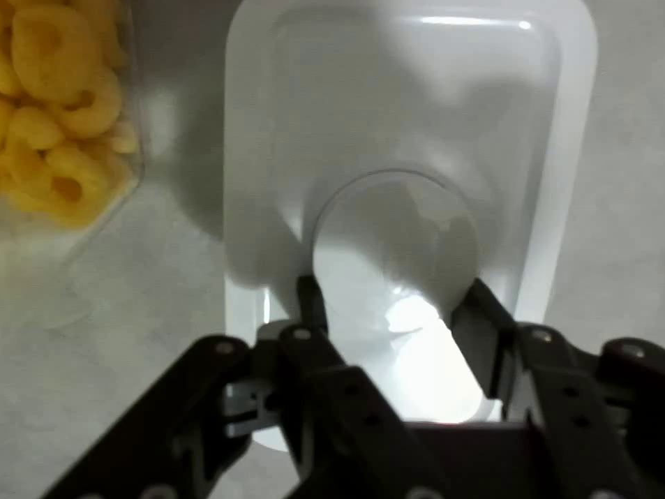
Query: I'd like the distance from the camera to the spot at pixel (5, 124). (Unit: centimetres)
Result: 21.9
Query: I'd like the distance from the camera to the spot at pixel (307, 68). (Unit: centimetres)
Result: 14.6
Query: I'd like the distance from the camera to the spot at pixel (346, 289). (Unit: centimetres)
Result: 16.2
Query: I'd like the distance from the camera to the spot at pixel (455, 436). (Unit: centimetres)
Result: 9.4
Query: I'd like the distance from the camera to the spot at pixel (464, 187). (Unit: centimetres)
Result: 16.1
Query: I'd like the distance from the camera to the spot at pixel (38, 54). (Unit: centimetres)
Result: 20.2
